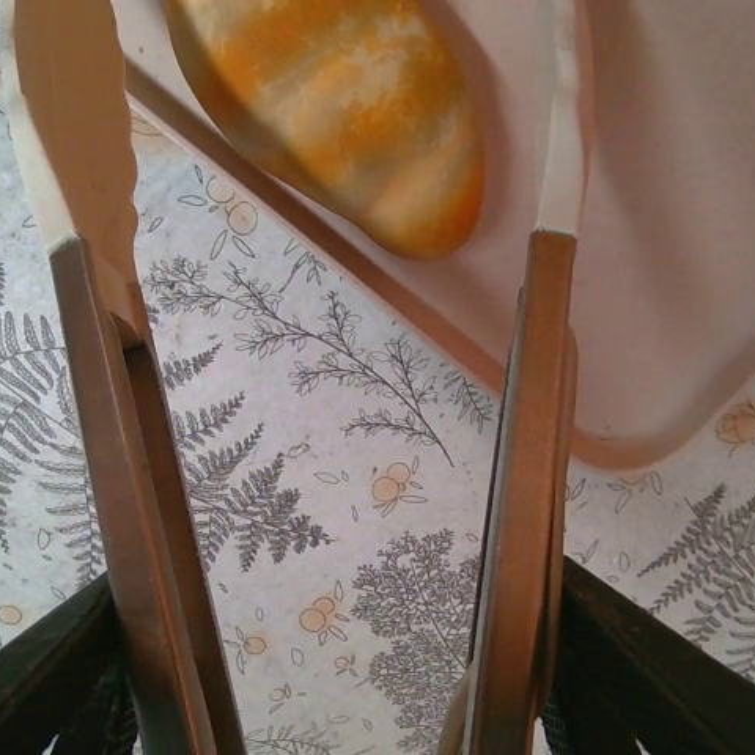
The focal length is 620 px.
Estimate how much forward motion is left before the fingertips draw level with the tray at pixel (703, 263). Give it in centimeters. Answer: Roughly 12.9 cm.
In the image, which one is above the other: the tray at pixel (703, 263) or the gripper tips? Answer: The tray at pixel (703, 263).
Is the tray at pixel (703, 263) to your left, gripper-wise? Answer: No.
